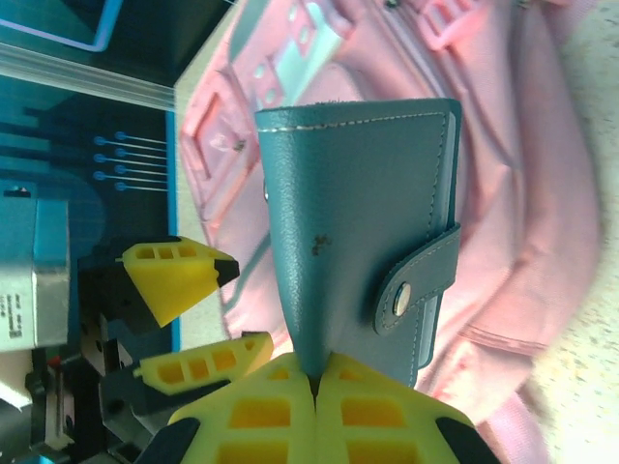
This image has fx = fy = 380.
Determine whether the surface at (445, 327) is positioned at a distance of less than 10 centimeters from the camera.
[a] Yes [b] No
[b] No
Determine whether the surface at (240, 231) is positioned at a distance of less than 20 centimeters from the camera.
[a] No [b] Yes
[a] No
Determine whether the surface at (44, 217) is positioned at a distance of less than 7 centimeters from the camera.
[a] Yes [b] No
[b] No
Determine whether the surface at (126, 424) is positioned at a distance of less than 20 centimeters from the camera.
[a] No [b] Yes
[b] Yes
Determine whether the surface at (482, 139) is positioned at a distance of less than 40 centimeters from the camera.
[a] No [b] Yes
[b] Yes
